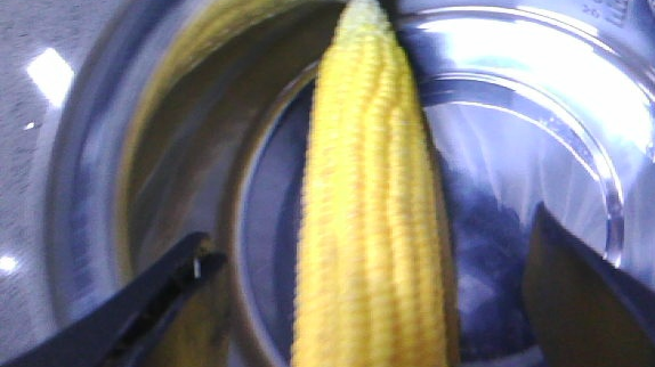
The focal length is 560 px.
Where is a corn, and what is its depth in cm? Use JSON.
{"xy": [372, 244], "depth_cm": 18.6}
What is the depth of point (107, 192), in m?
0.182
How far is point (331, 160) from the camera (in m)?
0.203
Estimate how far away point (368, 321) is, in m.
0.170
